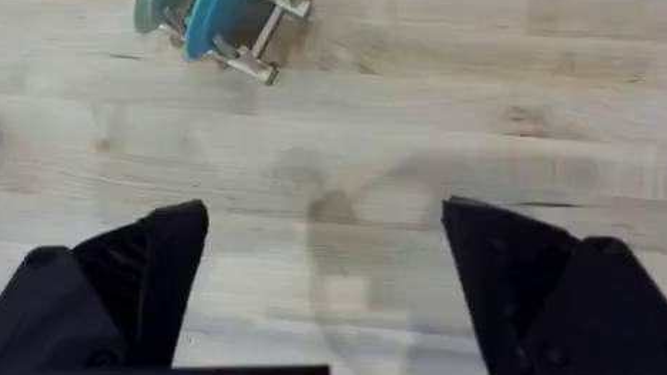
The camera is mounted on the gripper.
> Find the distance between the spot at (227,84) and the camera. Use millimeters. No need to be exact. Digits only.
476
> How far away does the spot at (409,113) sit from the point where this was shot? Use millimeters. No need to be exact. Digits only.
469
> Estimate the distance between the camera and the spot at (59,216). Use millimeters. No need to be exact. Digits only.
479
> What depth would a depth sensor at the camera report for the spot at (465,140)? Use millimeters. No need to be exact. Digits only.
466
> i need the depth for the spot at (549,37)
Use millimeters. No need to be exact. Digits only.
466
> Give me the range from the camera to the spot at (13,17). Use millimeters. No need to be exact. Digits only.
486
